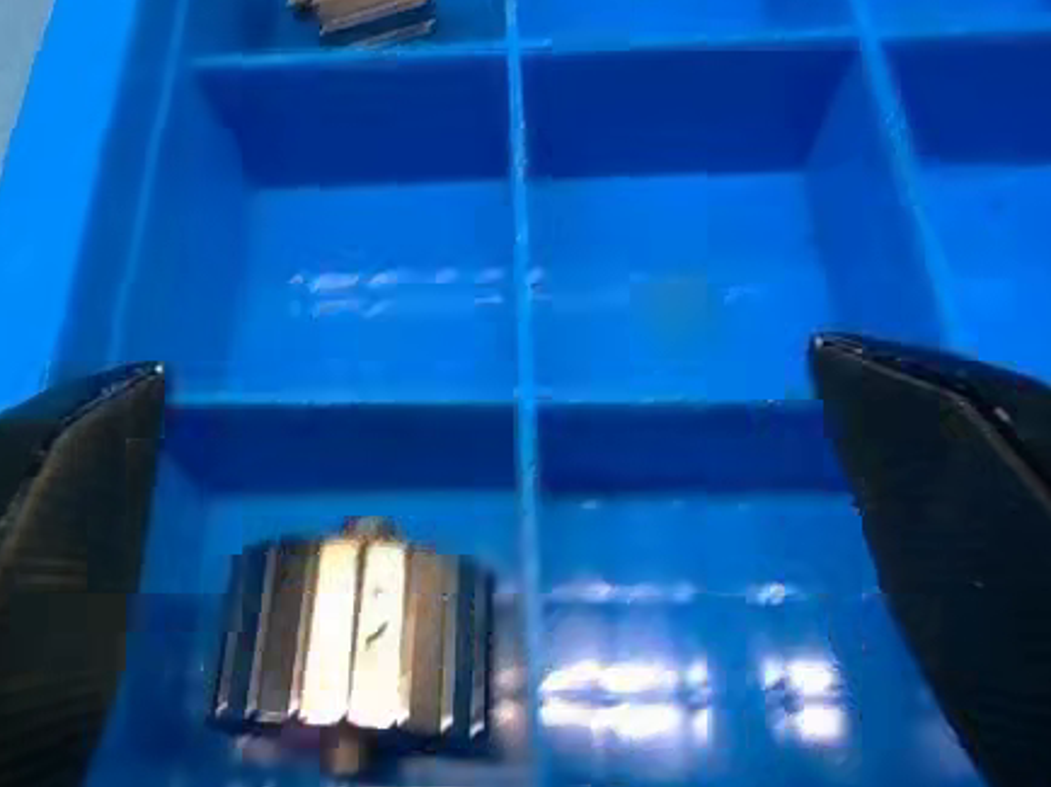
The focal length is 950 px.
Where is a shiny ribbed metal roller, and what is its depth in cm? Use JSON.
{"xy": [357, 630], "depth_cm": 11.9}
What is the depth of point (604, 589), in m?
0.141
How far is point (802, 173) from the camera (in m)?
0.175
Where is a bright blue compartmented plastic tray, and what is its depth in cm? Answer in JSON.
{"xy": [797, 52], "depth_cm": 15.0}
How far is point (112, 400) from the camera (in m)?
0.088
